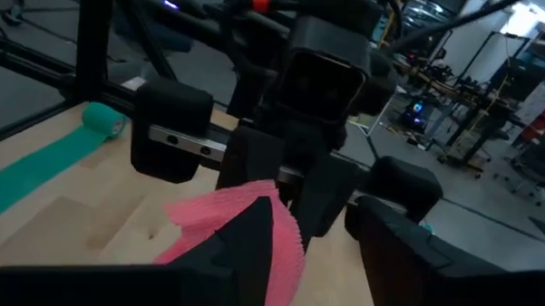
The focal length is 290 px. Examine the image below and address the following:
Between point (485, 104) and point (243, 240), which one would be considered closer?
point (243, 240)

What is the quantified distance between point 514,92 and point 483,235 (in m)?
2.000

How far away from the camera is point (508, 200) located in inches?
142.39

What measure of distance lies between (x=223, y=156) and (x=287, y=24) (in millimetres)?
766

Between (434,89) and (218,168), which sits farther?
(434,89)

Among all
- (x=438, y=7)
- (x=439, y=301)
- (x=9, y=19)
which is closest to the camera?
(x=439, y=301)

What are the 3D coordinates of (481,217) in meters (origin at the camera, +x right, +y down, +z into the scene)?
(2.122, 0.657, 2.858)

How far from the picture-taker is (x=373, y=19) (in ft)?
0.654

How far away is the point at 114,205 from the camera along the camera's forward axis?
0.386m

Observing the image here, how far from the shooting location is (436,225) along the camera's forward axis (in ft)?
7.835

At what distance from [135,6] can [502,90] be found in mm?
4297

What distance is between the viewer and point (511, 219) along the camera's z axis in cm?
315.4

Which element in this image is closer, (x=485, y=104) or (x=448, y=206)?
(x=448, y=206)

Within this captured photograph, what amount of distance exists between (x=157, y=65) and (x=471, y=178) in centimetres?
430.1

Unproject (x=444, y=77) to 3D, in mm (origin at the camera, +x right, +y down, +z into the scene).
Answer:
(2619, -1151, 4353)

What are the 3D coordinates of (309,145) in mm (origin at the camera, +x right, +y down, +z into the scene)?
(23, -5, 183)

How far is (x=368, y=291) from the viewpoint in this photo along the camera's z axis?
432 millimetres

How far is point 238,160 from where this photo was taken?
0.539 ft

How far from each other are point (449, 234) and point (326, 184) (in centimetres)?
270.2

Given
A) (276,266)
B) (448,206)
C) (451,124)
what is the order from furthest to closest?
(451,124), (448,206), (276,266)

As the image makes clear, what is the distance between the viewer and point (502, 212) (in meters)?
3.224

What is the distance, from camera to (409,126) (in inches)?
170.36

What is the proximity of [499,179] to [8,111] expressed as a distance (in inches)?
204.17
